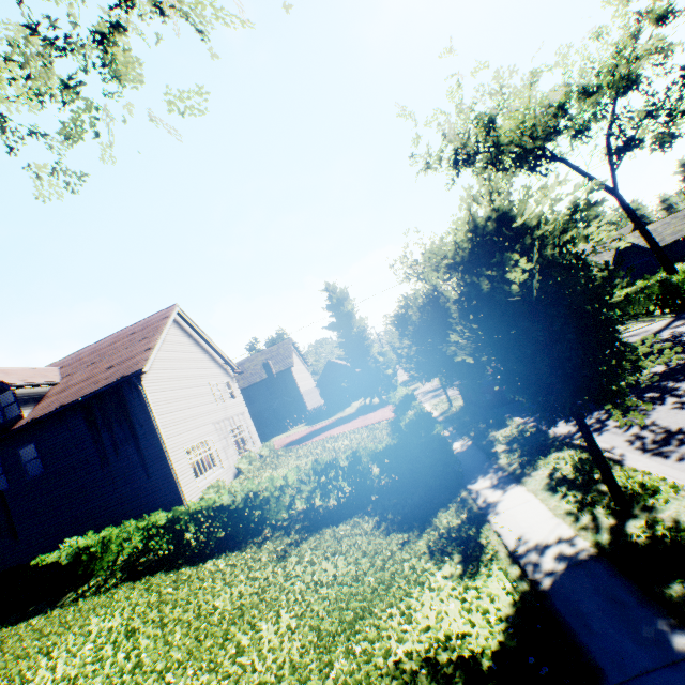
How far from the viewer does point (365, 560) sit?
24.9ft

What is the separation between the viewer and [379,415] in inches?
1123

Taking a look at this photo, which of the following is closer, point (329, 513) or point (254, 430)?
point (329, 513)

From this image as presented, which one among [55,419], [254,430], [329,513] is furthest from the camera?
[254,430]

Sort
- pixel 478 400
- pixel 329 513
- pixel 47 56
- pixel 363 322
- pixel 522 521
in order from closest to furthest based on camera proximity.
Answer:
pixel 47 56 → pixel 522 521 → pixel 329 513 → pixel 478 400 → pixel 363 322

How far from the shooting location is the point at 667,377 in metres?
11.0

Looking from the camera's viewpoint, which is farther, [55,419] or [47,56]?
[55,419]

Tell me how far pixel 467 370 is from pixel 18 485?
21508mm

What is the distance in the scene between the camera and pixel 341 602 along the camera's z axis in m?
6.50

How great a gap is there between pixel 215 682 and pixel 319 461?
6.19m

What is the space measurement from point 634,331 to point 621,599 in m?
19.8

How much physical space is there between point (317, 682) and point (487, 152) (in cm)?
3292

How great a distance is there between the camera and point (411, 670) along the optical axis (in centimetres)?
463

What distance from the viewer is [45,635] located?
891 cm

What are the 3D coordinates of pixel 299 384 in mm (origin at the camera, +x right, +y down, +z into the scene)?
(-5596, 5458, 44219)

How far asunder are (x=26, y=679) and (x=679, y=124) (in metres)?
38.6

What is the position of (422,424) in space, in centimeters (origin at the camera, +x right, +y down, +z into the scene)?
(273, 281, 1174)

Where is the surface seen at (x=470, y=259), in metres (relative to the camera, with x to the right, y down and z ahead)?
(2.49, -1.61, 6.67)

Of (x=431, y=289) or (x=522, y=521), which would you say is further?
(x=431, y=289)

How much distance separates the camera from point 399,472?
1068 centimetres

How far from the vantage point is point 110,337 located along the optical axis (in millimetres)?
21703

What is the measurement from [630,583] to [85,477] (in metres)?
20.1

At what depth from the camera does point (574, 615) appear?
453cm
